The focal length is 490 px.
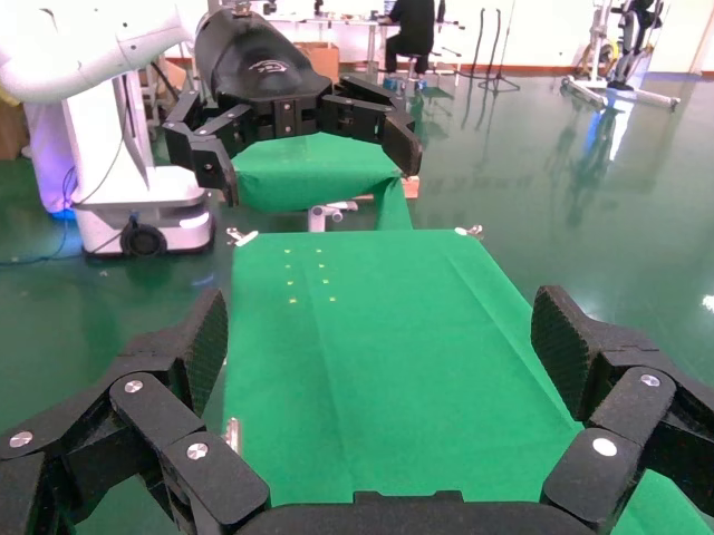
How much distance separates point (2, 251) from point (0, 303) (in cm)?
41.5

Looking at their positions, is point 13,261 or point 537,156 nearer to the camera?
point 13,261

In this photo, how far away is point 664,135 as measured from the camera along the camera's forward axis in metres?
3.582

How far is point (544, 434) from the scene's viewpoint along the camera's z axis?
2.213 feet

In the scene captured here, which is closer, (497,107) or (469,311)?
(469,311)

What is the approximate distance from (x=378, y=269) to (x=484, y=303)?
0.229 m

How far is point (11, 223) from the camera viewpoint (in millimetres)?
2247

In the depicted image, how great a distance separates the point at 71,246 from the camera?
6.804ft

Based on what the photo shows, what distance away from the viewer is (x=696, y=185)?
111.96 inches

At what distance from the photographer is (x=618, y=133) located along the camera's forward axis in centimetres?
361.2

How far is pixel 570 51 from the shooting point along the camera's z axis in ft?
16.441

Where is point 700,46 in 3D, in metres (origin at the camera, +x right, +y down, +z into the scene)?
(3.597, -2.322, 5.132)

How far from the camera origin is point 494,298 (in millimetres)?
942

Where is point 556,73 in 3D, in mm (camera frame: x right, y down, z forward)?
(2083, -2037, 5119)

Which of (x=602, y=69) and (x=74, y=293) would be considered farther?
(x=602, y=69)

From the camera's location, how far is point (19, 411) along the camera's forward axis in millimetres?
1351

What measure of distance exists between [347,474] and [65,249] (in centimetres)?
193.7

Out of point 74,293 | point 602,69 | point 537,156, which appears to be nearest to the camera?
point 74,293

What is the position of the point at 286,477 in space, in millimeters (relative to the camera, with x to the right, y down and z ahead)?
(-90, 266, 608)

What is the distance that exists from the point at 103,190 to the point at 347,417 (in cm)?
162.9

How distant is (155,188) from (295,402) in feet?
5.200

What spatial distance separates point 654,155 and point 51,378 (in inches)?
140.88

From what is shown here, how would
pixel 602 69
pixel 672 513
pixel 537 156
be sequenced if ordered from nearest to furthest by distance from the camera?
pixel 672 513, pixel 537 156, pixel 602 69
